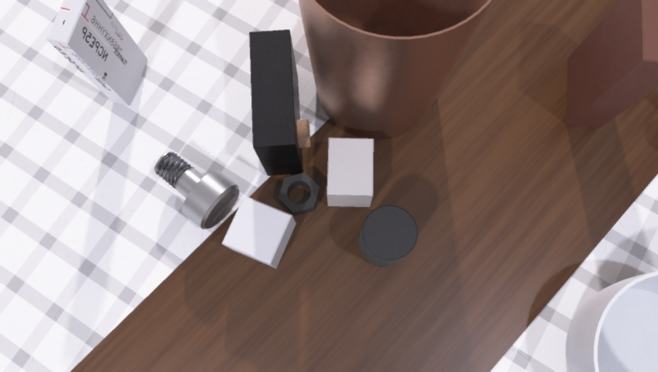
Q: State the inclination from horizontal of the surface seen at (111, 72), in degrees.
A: 90
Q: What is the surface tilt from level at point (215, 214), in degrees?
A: 89
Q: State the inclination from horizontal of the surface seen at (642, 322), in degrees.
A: 0
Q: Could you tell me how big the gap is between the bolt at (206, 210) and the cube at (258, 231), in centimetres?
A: 1.0
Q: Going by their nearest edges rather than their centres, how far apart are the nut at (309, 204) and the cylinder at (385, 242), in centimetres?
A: 3.6
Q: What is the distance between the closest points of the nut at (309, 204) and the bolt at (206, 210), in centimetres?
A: 2.7
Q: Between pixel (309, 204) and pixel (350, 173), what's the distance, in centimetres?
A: 4.0
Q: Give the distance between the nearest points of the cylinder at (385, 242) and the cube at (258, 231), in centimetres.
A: 4.6
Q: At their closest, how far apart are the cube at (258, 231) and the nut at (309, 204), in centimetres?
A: 0.5
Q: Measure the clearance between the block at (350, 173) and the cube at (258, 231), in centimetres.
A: 2.6
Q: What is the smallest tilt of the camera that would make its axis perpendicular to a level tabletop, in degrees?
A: 14
